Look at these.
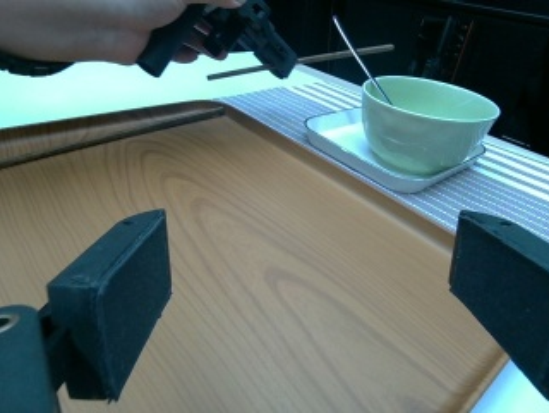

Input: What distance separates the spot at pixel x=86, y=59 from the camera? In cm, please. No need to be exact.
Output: 29 centimeters.
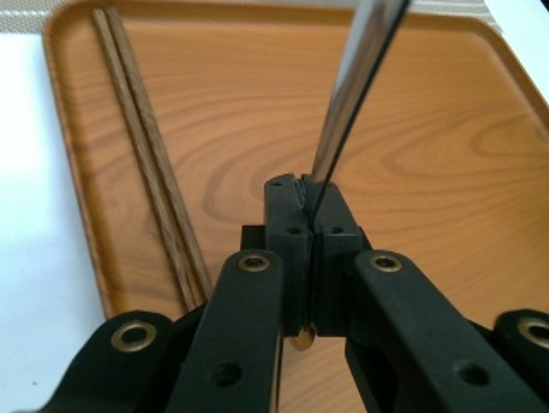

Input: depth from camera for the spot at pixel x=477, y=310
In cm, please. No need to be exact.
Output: 22 centimeters.
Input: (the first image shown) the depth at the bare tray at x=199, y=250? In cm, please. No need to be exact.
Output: 23 centimeters.
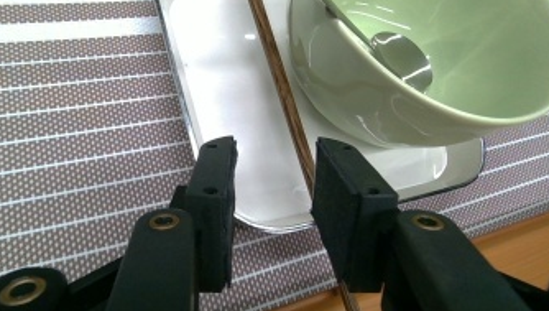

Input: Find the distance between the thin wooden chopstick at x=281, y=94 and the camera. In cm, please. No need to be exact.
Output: 16 centimeters.
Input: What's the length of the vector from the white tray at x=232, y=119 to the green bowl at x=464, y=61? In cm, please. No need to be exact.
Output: 13 centimeters.
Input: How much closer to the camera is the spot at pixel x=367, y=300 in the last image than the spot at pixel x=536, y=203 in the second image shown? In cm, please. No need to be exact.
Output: 13 centimeters.
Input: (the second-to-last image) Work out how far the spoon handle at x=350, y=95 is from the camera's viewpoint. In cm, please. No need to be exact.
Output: 7 centimeters.
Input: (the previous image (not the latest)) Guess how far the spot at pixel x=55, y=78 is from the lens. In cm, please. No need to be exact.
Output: 16 centimeters.
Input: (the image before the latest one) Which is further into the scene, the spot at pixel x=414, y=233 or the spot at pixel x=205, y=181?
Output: The spot at pixel x=414, y=233.
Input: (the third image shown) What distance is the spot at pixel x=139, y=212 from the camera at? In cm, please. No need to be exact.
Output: 14 centimeters.
